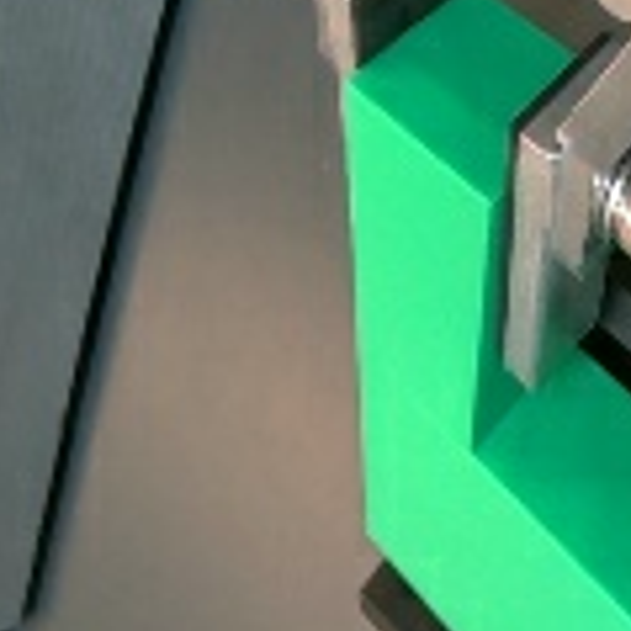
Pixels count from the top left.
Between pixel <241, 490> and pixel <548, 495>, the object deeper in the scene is pixel <241, 490>.
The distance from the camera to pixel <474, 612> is 17.3cm.
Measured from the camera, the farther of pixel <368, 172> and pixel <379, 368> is pixel <379, 368>.
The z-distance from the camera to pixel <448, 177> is 11.9cm.
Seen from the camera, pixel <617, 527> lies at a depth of 13.7cm.
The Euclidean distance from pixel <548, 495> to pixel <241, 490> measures 15.4cm.
